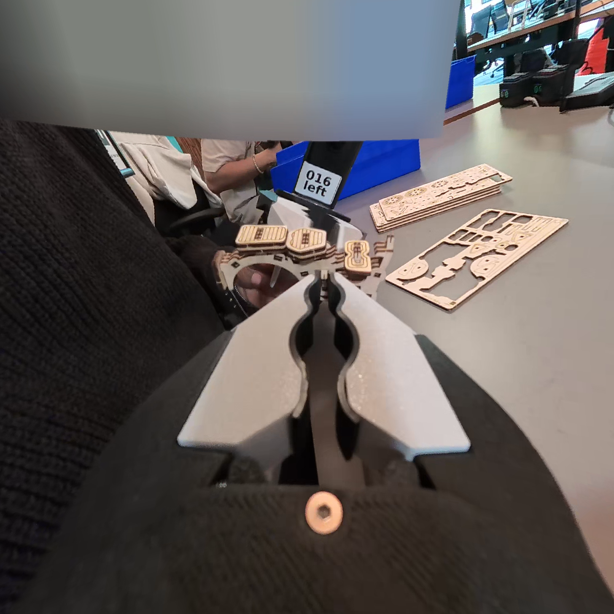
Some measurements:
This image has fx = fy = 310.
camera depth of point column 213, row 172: 127 cm
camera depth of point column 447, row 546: 5 cm
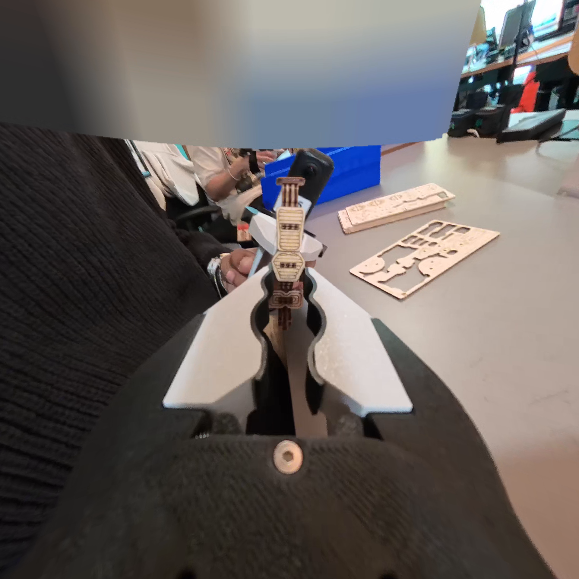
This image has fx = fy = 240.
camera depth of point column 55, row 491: 11 cm
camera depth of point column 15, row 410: 11 cm
